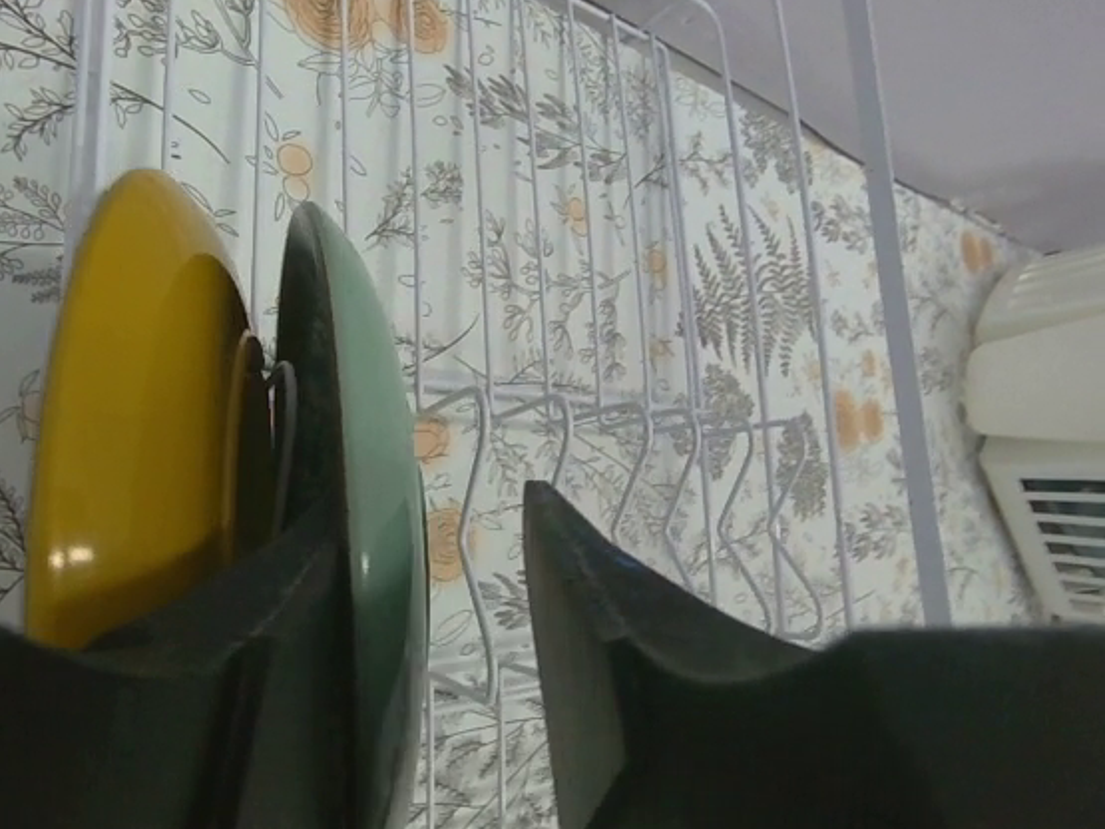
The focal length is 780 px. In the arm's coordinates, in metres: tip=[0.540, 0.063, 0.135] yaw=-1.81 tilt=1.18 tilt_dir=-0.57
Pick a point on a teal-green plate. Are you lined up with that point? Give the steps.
Teal-green plate: pixel (353, 437)
Where the gripper would land, going straight down: (221, 512)
Error right in the image ~ -0.036 m, ignoring height (the point only appears right of the landing spot because of the viewpoint)
Error up in the image ~ 0.006 m
Image right, in the arm's axes = (cos(yaw), sin(yaw)) = (cos(-1.81), sin(-1.81)) = (-0.237, -0.972)
Image up, in the arm's axes = (-sin(yaw), cos(yaw)) = (0.972, -0.237)
Move = error right * image right + error up * image up = -0.036 * (-0.237, -0.972) + 0.006 * (0.972, -0.237) = (0.014, 0.034) m
New position = tip + move = (0.540, 0.063) + (0.014, 0.034) = (0.554, 0.097) m
Distance to move = sqrt(0.014**2 + 0.034**2) = 0.037 m
Lined up (within 0.02 m)? 0.037 >= 0.02, so no
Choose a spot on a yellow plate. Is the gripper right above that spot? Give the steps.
Yellow plate: pixel (154, 353)
Where the gripper would land, going straight down: (221, 512)
Error right in the image ~ -0.060 m
Error up in the image ~ 0.016 m
Image right, in the arm's axes = (cos(yaw), sin(yaw)) = (cos(-1.81), sin(-1.81)) = (-0.237, -0.972)
Image up, in the arm's axes = (-sin(yaw), cos(yaw)) = (0.972, -0.237)
Move = error right * image right + error up * image up = -0.060 * (-0.237, -0.972) + 0.016 * (0.972, -0.237) = (0.030, 0.055) m
New position = tip + move = (0.540, 0.063) + (0.030, 0.055) = (0.570, 0.118) m
Distance to move = sqrt(0.030**2 + 0.055**2) = 0.063 m
Lined up (within 0.02 m)? 0.063 >= 0.02, so no
